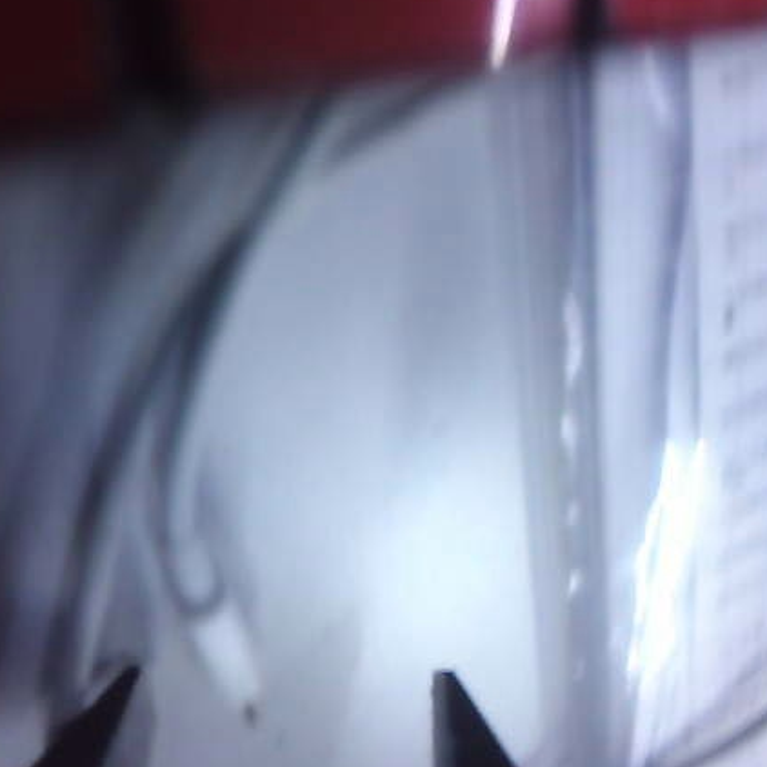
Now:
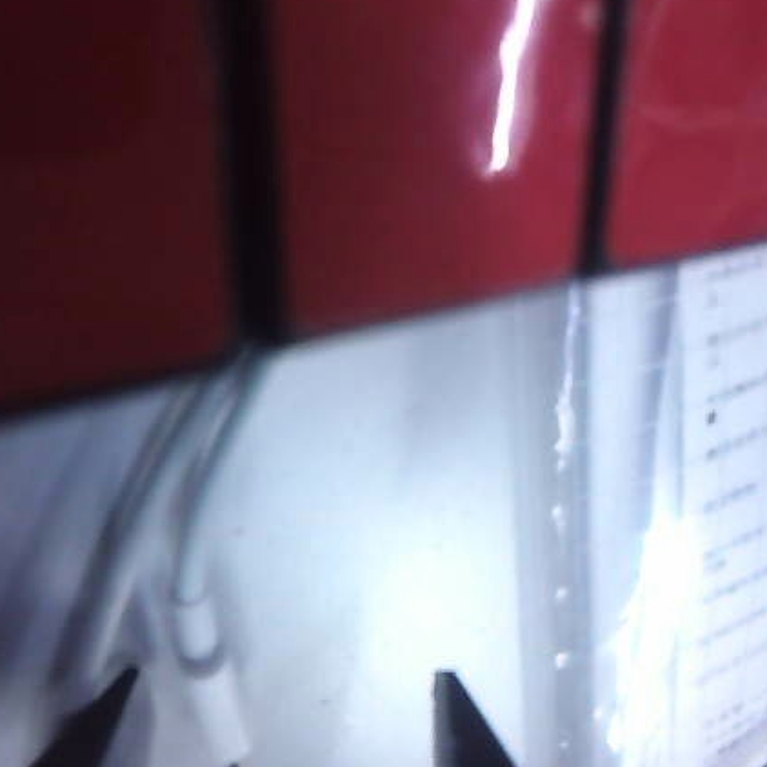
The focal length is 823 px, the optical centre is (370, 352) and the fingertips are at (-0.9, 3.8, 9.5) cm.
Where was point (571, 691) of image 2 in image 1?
[585, 620]
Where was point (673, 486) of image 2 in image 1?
[689, 393]
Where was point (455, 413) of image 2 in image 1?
[455, 320]
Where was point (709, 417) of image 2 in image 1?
[727, 314]
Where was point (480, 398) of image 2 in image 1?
[482, 313]
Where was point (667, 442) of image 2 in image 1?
[683, 344]
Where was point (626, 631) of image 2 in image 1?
[641, 552]
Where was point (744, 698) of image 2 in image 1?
[766, 618]
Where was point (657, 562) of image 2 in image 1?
[672, 480]
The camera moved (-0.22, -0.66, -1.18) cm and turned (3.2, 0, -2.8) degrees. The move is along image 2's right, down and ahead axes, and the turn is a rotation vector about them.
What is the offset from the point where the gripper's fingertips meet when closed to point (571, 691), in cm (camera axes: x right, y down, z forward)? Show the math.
Same point in image 1: (585, 620)
Lens distortion: small
With the camera's turn undone = (585, 620) rotated by (-3.2, 0, 2.8) degrees = (575, 682)
Shift in y = 682 − 691 = -9 px, too small to triangulate
Estimated depth ≈ 15.3 cm
Right of the camera = (x − centre x) × depth ÷ focal length = (571 − 370) × 15.3 ÷ 823 = 3.7 cm
Down from the camera = (y − centre y) × depth ÷ focal length = (691 − 352) × 15.3 ÷ 823 = 6.3 cm
Offset = (right, down, depth) − fingertips = (3.7, 6.3, 15.3) − (-0.9, 3.8, 9.5) = (4.6, 2.5, 5.8) cm
Between the fingers? no
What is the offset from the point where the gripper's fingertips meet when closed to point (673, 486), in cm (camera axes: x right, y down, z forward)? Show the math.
Same point in image 1: (689, 393)
Lens distortion: small
With the camera's turn undone = (689, 393) rotated by (-3.2, 0, 2.8) degrees = (687, 455)
Shift in y = 455 − 486 = -31 px
Pixels from centre = 455 − 352 = 103 px
Depth = (focal length × move down − pixels from centre × move ahead) ÷ shift = (823 × (-0.66) − 103 × (-1.18)) ÷ (-31) = (-543.18 − (-121.54)) ÷ (-31) = -421.64 ÷ (-31) = 13.6 cm
Right of the camera = (x − centre x) × depth ÷ focal length = (673 − 370) × 13.6 ÷ 823 = 5.0 cm
Down from the camera = (y − centre y) × depth ÷ focal length = (486 − 352) × 13.6 ÷ 823 = 2.2 cm
Offset = (right, down, depth) − fingertips = (5.0, 2.2, 13.6) − (-0.9, 3.8, 9.5) = (5.9, -1.6, 4.1) cm
Between the fingers? no
